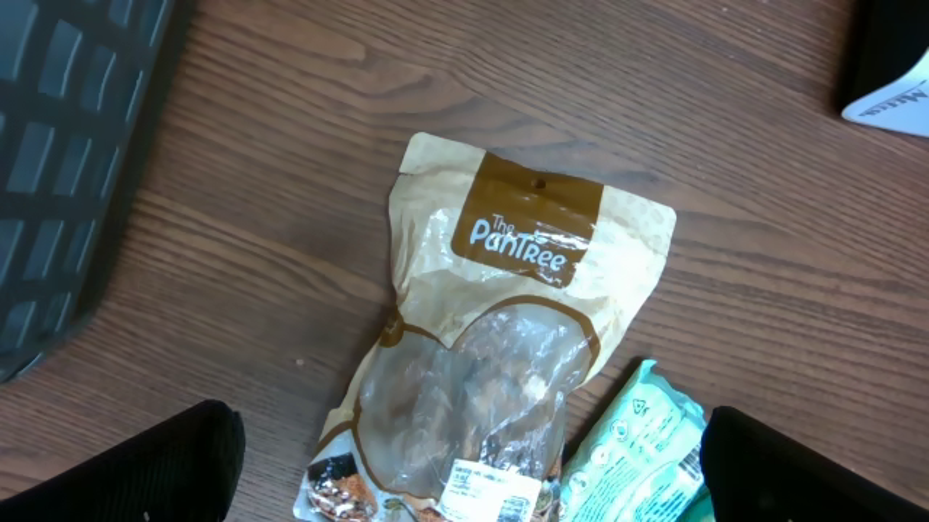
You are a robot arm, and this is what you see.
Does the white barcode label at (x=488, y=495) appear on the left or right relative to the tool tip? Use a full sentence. Measured against the claw, the white barcode label at (x=488, y=495) lies right.
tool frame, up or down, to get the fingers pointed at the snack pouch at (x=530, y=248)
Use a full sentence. In the end effector's frame, pointing straight at the snack pouch at (x=530, y=248) requires the gripper to move down.
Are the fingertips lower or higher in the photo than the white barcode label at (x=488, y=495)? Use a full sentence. The fingertips are higher in the photo.
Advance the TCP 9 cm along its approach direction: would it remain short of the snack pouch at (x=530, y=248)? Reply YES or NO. YES
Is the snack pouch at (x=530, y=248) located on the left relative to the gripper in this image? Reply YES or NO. NO
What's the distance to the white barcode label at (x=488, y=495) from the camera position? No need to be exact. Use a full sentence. Looking through the camera, the white barcode label at (x=488, y=495) is about 25 cm away.
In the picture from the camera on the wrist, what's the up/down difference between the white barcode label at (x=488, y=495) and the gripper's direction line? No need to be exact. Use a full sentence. For the arm to point straight at the white barcode label at (x=488, y=495), its up/down shift in the gripper's own frame is 15 cm down.
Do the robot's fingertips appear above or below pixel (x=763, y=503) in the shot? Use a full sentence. In the shot, the robot's fingertips are above pixel (x=763, y=503).
